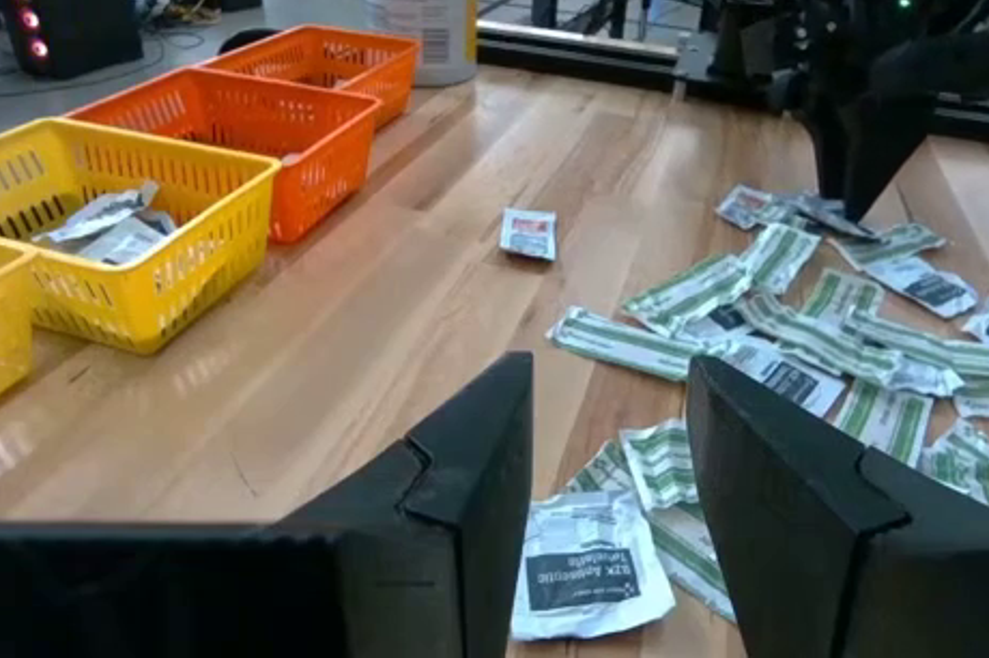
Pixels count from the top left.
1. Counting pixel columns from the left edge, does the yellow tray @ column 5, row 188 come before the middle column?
Yes.
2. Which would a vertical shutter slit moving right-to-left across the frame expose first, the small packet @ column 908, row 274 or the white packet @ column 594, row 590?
The small packet.
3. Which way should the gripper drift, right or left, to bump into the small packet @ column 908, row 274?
Right.
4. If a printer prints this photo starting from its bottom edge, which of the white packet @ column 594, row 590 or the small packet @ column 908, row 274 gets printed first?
The white packet.
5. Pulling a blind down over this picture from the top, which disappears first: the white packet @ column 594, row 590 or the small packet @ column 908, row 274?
The small packet.
